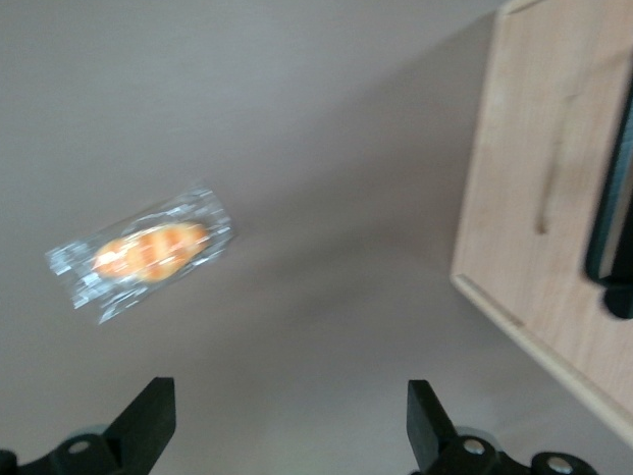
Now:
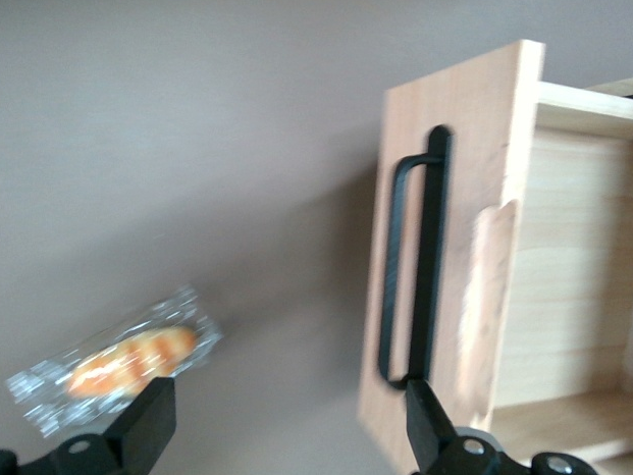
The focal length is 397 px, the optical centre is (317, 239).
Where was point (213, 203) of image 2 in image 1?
[226, 97]
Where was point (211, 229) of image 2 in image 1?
[224, 125]
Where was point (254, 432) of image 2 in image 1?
[266, 335]
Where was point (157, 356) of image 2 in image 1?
[169, 246]
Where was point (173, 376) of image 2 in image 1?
[185, 268]
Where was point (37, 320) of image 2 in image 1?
[66, 203]
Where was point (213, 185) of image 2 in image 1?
[225, 77]
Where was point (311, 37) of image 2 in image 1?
out of view
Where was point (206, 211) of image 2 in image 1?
[218, 105]
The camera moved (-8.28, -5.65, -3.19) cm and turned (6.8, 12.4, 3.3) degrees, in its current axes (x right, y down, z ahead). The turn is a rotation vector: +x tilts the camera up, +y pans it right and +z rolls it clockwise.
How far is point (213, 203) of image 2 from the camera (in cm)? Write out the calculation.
Match in image 1: (226, 97)
Lens distortion: small
Without the rotation = (226, 97) rotated by (-6.8, -12.4, -3.3) degrees = (127, 148)
Shift in x = 127 − 213 = -86 px
Pixels from centre = 127 − 317 = -190 px
Depth = (focal length × move right − pixels from centre × move ahead) ÷ shift = (397 × (-8.28) − (-190) × (-3.19)) ÷ (-86) = (-3287.16 − 606.1) ÷ (-86) = -3893.26 ÷ (-86) = 45.3 cm
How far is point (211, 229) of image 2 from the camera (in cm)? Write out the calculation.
Match in image 1: (224, 125)
Lens distortion: small
Without the rotation = (224, 125) rotated by (-6.8, -12.4, -3.3) degrees = (125, 176)
Shift in x = 125 − 211 = -86 px
Pixels from centre = 125 − 317 = -192 px
Depth = (focal length × move right − pixels from centre × move ahead) ÷ shift = (397 × (-8.28) − (-192) × (-3.19)) ÷ (-86) = (-3287.16 − 612.48) ÷ (-86) = -3899.64 ÷ (-86) = 45.3 cm
